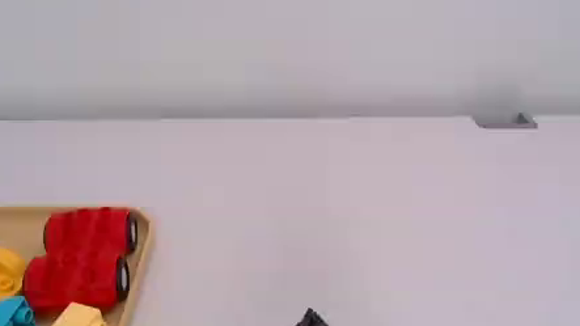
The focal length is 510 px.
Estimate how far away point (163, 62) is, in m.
0.559
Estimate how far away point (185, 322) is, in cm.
33.1
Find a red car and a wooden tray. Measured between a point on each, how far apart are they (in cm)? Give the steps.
Red car: at (84, 269), depth ≈ 32.8 cm
Wooden tray: at (12, 227), depth ≈ 40.1 cm
Offset across the image ≈ 9.0 cm
Depth offset = 40.1 - 32.8 = 7.3 cm
Total distance = sqrt(offset across the image^2 + depth offset^2) = sqrt(9.0^2 + 7.3^2) = 11.6 cm
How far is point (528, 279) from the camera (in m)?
0.365
